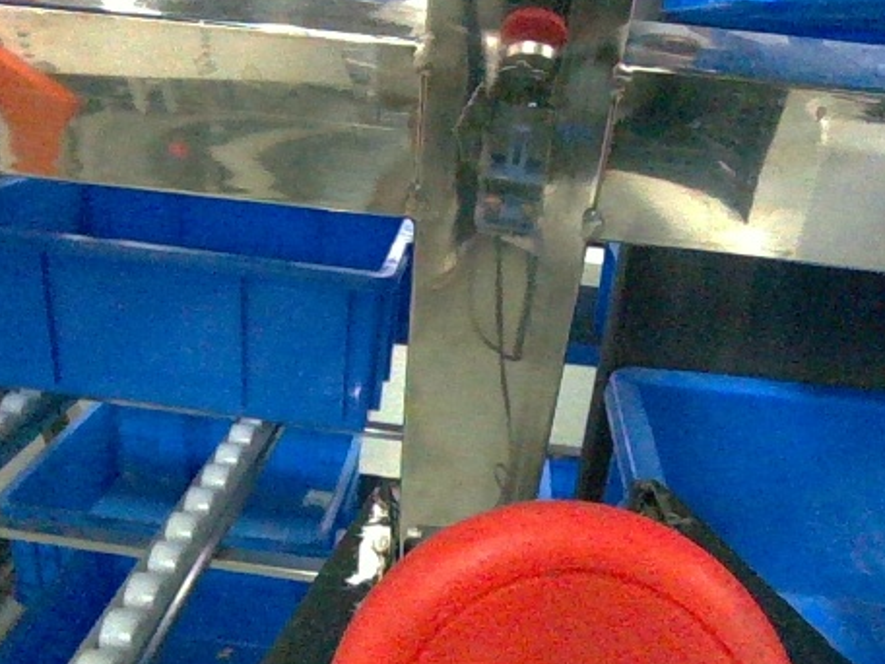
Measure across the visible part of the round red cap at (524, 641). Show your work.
Real span ≈ 3.5 cm
Endpoints: (344, 641), (779, 641)
Apparent span = 779 − 344 = 435 px
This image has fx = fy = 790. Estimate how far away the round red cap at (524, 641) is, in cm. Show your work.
Depth = focal length × real span / apparent span = 790 × 3.5 / 435 = 6.4 cm
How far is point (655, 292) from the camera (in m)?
0.488
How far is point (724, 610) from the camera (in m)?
0.064
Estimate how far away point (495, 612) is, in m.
0.063
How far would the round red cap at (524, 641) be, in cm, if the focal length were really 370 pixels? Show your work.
Depth = focal length × real span / apparent span = 370 × 3.5 / 435 = 3.0 cm
